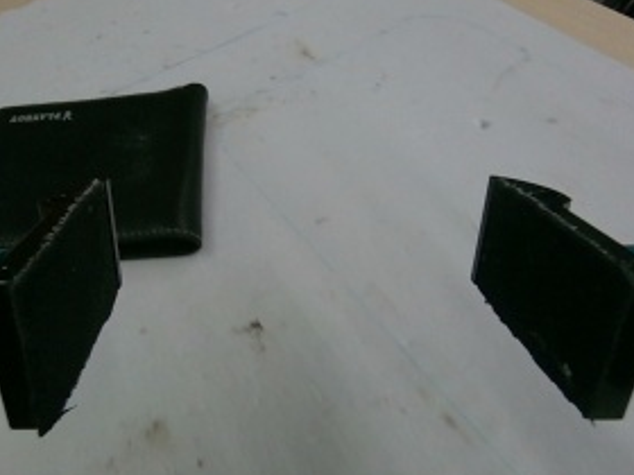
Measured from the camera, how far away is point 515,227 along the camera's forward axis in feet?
0.333

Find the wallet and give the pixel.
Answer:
[84, 173]

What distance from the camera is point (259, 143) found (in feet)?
0.802

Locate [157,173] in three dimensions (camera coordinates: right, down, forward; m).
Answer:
(-0.071, -0.029, 0.211)

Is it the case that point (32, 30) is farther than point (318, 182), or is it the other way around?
point (32, 30)

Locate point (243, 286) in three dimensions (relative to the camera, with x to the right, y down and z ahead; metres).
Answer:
(-0.030, 0.020, 0.197)

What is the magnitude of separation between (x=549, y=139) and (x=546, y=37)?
86 millimetres

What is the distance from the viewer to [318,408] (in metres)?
0.170

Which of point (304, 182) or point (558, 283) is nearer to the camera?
point (558, 283)

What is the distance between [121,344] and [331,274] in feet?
0.285

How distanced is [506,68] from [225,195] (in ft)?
0.558

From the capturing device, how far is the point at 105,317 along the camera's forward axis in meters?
0.096

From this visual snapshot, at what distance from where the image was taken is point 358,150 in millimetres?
242

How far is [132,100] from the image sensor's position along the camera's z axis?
0.789ft

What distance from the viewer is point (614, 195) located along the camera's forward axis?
0.227 meters

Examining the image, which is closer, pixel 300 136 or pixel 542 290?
pixel 542 290

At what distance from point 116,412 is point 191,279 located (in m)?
0.058

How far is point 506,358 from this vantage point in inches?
7.18
